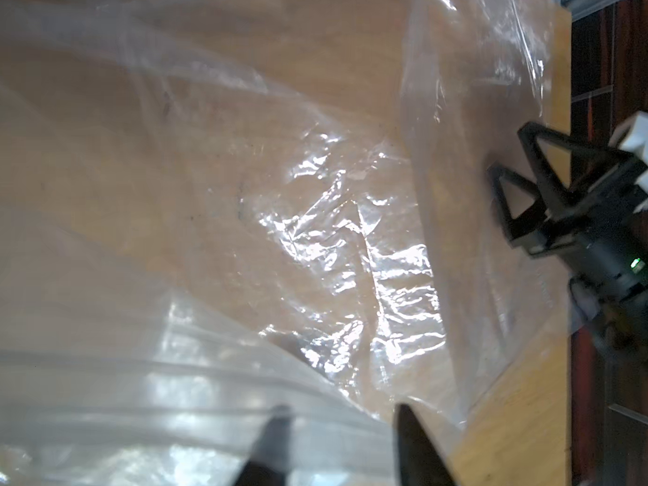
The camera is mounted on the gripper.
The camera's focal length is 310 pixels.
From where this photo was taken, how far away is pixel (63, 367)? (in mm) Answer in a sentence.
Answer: The range from the camera to pixel (63, 367) is 187mm.
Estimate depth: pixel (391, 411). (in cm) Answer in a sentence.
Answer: Looking through the camera, pixel (391, 411) is about 31.5cm away.
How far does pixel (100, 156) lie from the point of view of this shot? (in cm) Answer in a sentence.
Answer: Seen from the camera, pixel (100, 156) lies at a depth of 18.9cm.
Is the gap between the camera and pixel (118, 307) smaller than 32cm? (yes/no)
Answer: Yes
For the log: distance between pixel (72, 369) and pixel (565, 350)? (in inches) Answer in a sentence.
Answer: distance from pixel (72, 369) to pixel (565, 350) is roughly 24.7in
